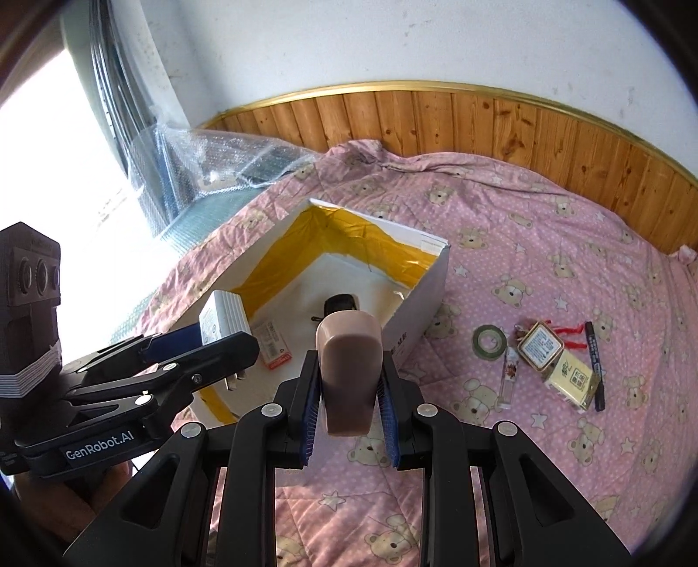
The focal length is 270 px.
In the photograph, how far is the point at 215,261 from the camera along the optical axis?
539 millimetres

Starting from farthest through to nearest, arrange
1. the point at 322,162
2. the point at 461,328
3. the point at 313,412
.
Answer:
the point at 322,162 > the point at 461,328 > the point at 313,412

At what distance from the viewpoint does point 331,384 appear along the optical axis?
0.328ft

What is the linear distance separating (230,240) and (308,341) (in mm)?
321

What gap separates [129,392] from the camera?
78 mm

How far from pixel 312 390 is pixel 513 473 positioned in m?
0.072

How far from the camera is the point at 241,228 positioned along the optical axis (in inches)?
21.89

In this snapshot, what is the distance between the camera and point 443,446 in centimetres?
6.1

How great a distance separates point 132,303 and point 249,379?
1.559ft

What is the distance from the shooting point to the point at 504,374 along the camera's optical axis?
278 millimetres

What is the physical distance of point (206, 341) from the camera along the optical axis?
144mm

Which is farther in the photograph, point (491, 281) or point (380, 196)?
point (380, 196)

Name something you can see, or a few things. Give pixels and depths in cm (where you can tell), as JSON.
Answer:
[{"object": "bed", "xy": [544, 227], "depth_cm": 39.9}, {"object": "square brown-rimmed tin", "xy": [540, 346], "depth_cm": 24.6}, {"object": "small clear glass vial", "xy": [508, 379]}, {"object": "black marker pen", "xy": [595, 365]}, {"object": "pale yellow carton", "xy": [574, 381]}]

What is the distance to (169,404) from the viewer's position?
0.268 ft

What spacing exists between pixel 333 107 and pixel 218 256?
481 mm

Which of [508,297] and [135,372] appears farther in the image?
[508,297]

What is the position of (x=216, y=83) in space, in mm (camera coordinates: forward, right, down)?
(679, -470, -745)

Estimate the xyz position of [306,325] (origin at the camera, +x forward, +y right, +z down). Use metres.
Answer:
(0.392, -0.057, 0.054)
